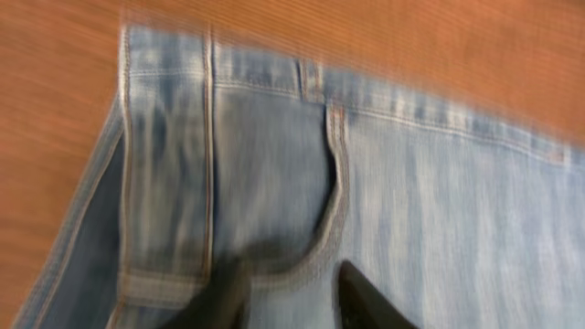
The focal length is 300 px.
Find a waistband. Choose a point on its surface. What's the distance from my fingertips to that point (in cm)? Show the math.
Where the fingertips would meet: pixel (290, 270), depth ≈ 9.5 cm
Waistband: pixel (249, 76), depth ≈ 15.5 cm
Ahead = object depth - fingertip depth = 15.5 - 9.5 = 6.0 cm
Right of the fingertips ≈ -2.2 cm
Down from the fingertips ≈ -8.0 cm
Distance = √(ahead² + right² + down²) = √(6.0² + (-2.2)² + (-8.0)²) = 10.2 cm
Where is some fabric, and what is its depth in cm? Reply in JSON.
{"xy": [305, 167], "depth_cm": 15.6}
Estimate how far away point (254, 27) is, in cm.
17.0
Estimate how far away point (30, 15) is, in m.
0.150
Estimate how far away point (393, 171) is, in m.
0.170
